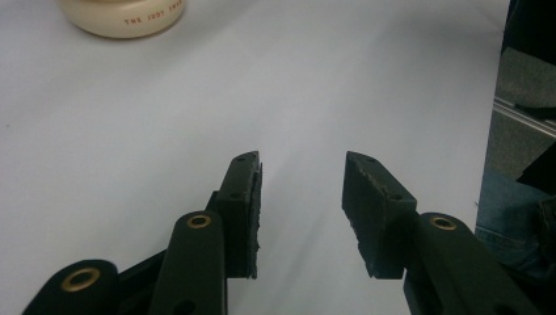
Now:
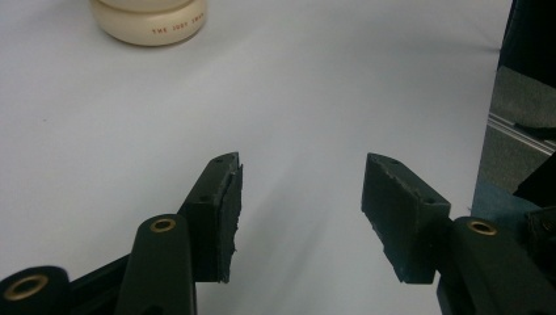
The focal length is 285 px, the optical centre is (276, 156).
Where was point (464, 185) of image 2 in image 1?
[471, 177]
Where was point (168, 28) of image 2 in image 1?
[143, 17]
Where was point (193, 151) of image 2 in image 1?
[175, 153]
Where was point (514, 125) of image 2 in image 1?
[514, 106]
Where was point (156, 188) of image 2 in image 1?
[135, 196]
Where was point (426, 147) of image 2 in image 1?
[429, 137]
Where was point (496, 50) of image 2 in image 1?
[500, 32]
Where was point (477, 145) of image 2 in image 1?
[484, 132]
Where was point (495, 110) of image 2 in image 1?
[497, 93]
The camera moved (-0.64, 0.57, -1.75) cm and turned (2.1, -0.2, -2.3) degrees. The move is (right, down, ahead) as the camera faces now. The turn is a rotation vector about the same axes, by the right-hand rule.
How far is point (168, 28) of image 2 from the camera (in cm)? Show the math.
Same point in image 1: (143, 17)
Lens distortion: small
Without the rotation = (143, 17) rotated by (-2.1, 0.2, 2.3) degrees = (152, 25)
Disparity in x = 152 - 168 = -16 px
Pixels from centre = 152 - 276 = -124 px
Depth = (focal length * move right - pixels from centre * move ahead) / disparity = (285 * (-0.64) - (-124) * (-1.75)) / (-16) = (-182.4 - 217) / (-16) = -399.4 / (-16) = 25.0 cm
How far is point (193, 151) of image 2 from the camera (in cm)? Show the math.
Same point in image 1: (175, 153)
Lens distortion: small
Without the rotation = (175, 153) rotated by (-2.1, 0.2, 2.3) degrees = (176, 159)
Disparity in x = 176 - 193 = -17 px
Pixels from centre = 176 - 276 = -100 px
Depth = (focal length * move right - pixels from centre * move ahead) / disparity = (285 * (-0.64) - (-100) * (-1.75)) / (-17) = (-182.4 - 175) / (-17) = -357.4 / (-17) = 21.0 cm
